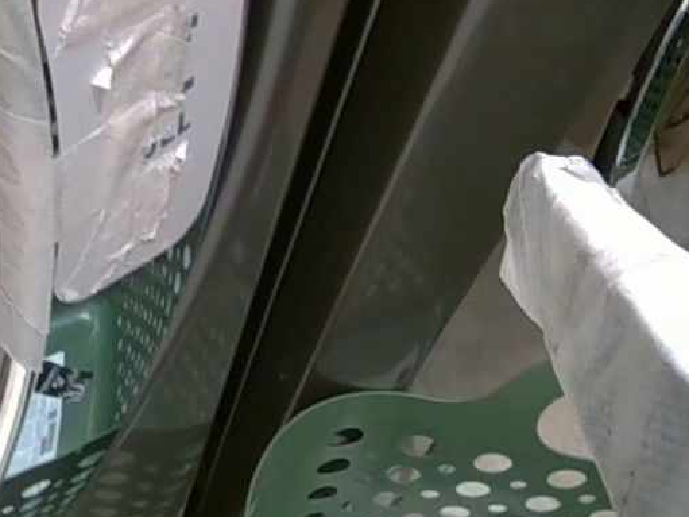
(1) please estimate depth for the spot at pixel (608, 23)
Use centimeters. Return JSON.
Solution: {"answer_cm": 29.1}
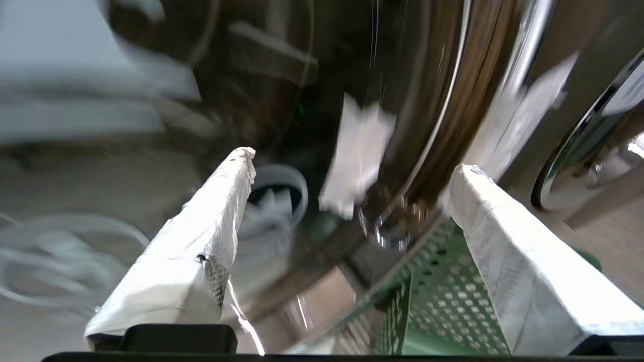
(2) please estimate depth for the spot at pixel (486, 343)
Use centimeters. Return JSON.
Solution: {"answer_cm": 61.4}
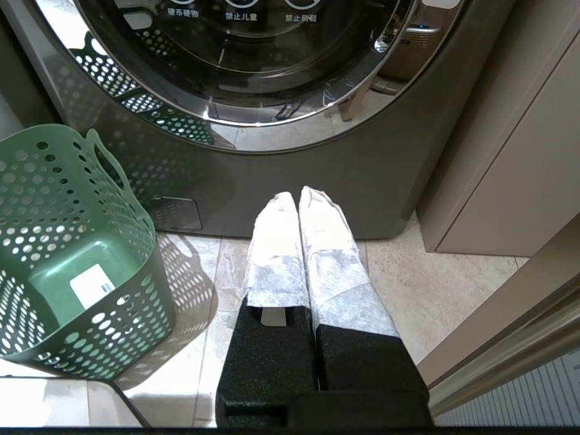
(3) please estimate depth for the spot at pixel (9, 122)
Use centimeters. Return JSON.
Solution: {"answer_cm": 65.7}
